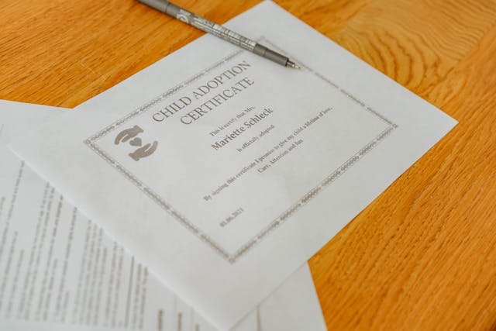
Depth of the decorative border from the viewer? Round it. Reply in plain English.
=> The decorative border is at a depth of 58 centimeters.
